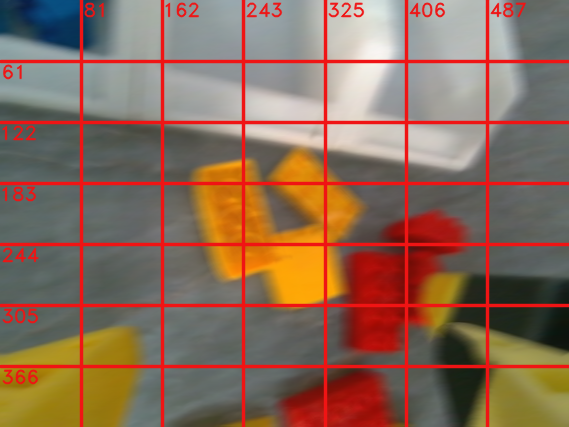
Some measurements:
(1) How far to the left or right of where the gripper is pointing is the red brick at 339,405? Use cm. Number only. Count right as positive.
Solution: 3.2
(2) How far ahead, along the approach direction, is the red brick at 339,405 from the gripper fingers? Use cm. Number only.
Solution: 6.3
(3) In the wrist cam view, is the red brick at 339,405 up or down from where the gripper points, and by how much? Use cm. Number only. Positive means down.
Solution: 11.4
